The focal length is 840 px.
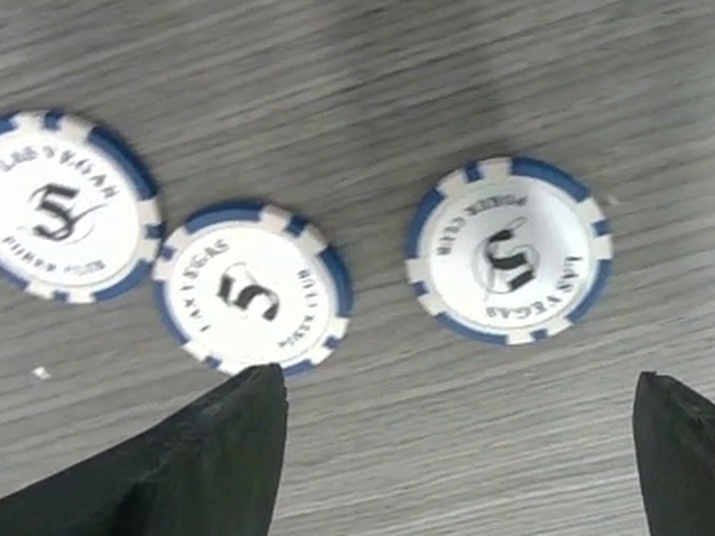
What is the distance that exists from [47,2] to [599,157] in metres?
0.102

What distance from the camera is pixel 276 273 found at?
0.171m

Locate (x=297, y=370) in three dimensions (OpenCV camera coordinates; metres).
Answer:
(-0.012, 0.022, 0.181)

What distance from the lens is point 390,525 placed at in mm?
203

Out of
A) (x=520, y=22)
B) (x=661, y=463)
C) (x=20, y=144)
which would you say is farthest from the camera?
(x=20, y=144)

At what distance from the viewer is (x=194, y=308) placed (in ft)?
0.582

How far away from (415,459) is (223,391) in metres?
0.073

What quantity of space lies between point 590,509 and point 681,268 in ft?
0.219

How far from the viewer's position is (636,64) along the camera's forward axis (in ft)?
0.469

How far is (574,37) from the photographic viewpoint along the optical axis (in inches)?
5.60

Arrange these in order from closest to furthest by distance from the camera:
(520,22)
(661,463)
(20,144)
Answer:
(661,463) → (520,22) → (20,144)

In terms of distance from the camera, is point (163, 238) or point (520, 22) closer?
point (520, 22)

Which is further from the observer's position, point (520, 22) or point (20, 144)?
point (20, 144)

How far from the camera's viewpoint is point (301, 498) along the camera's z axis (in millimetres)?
202

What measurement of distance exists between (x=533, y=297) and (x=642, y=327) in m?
0.025

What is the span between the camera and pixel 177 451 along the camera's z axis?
103 millimetres

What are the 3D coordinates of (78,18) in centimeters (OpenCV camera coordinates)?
(-4.8, -4.4, 15.5)

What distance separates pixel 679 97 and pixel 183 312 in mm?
106

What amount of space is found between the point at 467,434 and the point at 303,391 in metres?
0.038

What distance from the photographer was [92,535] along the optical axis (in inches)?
3.12

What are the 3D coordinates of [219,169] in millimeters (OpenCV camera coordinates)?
(-25, -19, 165)

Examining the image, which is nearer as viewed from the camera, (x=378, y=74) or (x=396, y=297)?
(x=378, y=74)

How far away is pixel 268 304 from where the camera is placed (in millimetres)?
174
